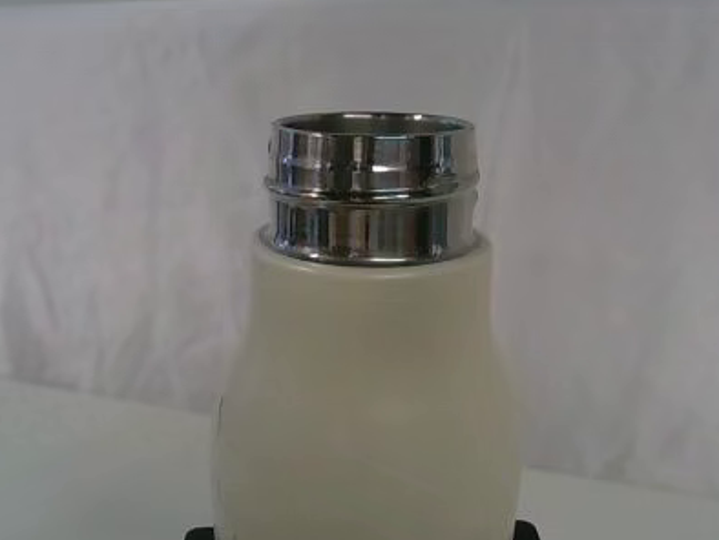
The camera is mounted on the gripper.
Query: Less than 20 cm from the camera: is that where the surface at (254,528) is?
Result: Yes
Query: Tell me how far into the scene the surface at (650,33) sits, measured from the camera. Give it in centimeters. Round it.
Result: 45 cm
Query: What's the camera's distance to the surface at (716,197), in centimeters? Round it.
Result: 46 cm
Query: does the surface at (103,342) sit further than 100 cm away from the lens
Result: No
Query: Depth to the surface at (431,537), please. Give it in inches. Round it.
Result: 5 in
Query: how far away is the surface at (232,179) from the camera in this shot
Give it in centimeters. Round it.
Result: 57 cm
